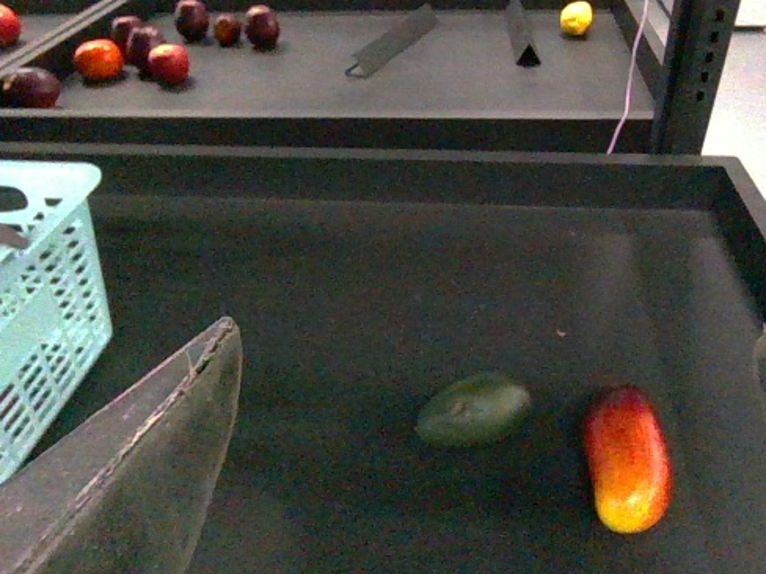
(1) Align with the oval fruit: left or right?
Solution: right
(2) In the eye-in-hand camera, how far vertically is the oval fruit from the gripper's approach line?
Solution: 32.2cm down
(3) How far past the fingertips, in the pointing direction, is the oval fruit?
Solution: approximately 22.8cm
